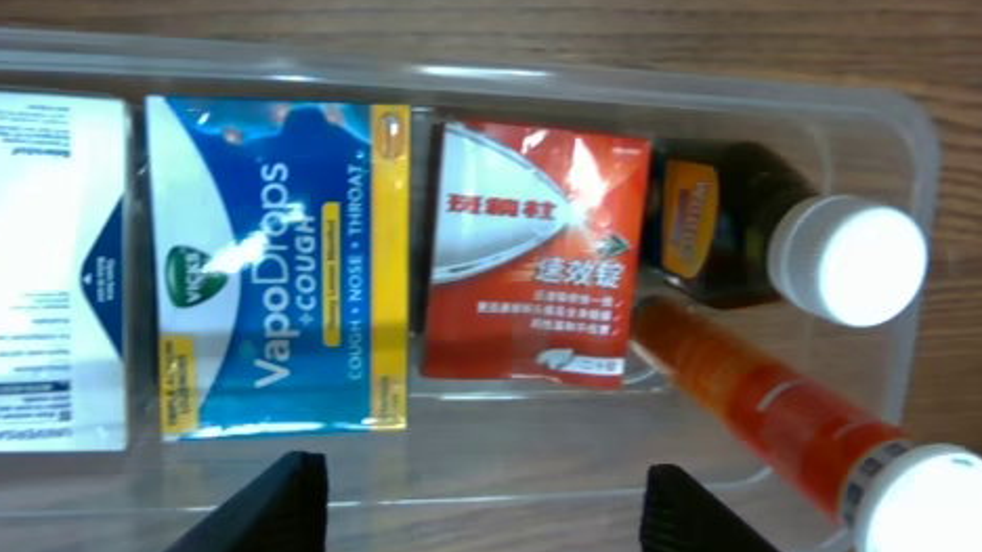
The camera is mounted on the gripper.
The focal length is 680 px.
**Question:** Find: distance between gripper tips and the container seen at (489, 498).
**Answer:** approx. 7.8 inches

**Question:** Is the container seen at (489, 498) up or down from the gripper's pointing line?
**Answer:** down

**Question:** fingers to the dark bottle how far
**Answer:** approx. 4.7 inches

